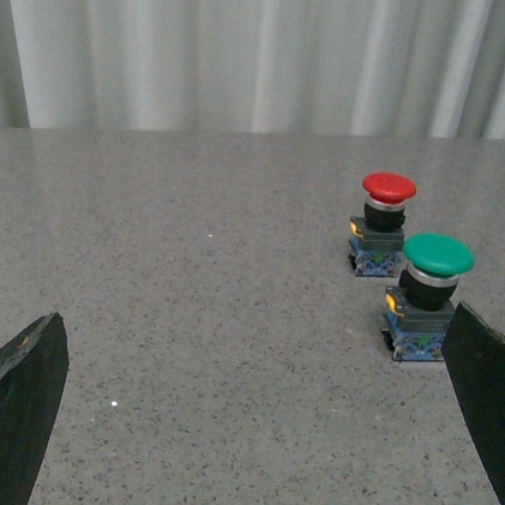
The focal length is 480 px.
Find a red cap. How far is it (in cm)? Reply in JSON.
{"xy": [388, 187], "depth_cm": 35.0}
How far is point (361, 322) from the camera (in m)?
0.333
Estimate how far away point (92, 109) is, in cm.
68.9
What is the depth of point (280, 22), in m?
0.610
